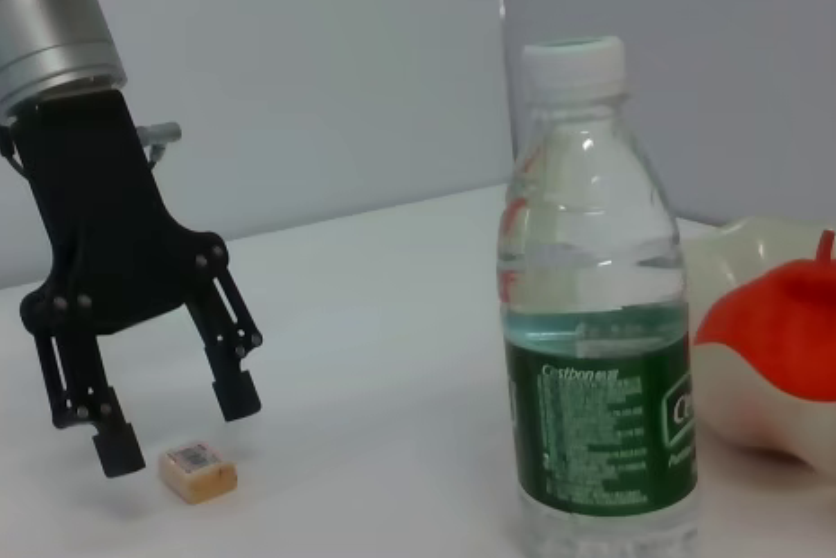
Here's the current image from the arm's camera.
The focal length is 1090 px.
Any idea how wide the eraser near (x=198, y=474) is?
The eraser near (x=198, y=474) measures 0.028 m across.
I want to know how far the eraser near (x=198, y=474) is from the camera.
The range from the camera to the eraser near (x=198, y=474) is 0.450 m.
